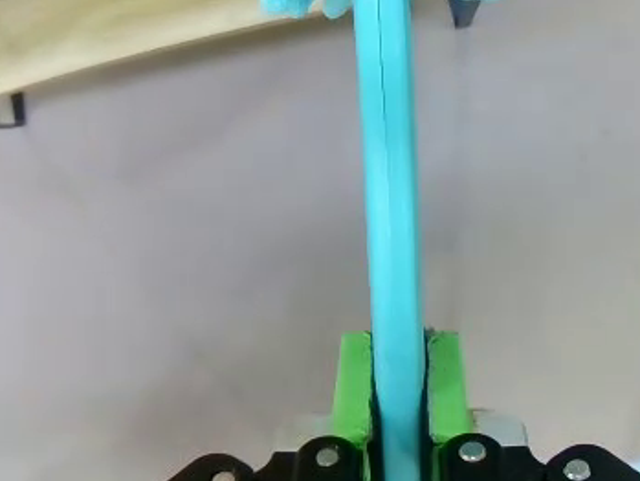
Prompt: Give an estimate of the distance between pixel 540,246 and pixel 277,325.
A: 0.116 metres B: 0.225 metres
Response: B

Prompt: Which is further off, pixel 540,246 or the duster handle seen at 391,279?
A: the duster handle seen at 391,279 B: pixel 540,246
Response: B

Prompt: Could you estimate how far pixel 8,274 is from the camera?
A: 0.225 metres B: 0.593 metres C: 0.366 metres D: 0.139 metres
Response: B

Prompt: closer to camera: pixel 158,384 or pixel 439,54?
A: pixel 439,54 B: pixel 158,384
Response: A

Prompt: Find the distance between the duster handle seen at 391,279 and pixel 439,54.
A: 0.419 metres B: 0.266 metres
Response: A

